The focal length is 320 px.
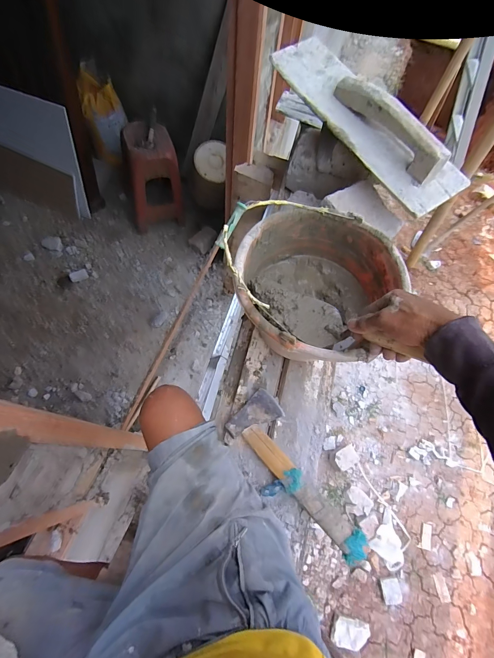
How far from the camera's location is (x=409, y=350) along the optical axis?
423mm

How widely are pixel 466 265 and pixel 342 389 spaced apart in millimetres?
1393

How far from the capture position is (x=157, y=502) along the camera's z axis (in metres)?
0.475

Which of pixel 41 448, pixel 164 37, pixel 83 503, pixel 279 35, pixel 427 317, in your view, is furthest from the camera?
pixel 164 37

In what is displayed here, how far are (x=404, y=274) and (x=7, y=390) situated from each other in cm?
197.7

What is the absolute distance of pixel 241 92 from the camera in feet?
3.719

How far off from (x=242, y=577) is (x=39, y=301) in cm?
208.1

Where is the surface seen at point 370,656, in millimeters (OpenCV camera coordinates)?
(566, 1499, 1447)

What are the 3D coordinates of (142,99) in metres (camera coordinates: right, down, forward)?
(-0.740, -1.638, 2.251)

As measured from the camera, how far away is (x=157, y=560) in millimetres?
440

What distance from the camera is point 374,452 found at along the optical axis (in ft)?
6.052

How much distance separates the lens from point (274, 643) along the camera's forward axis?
1.217 ft

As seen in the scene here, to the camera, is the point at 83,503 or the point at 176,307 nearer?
the point at 83,503

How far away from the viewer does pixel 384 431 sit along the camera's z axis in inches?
74.30

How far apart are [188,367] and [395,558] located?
147.9 cm

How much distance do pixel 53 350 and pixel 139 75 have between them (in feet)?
6.152

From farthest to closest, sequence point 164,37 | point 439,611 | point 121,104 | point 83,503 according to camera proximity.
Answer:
point 121,104, point 164,37, point 439,611, point 83,503

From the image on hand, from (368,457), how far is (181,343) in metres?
1.290

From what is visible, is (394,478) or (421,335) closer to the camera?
(421,335)

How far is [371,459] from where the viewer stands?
1.826m

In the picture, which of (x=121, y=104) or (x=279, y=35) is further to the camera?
(x=121, y=104)

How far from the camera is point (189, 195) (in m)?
2.474

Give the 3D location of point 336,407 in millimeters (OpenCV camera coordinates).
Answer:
(553, 487, 1951)
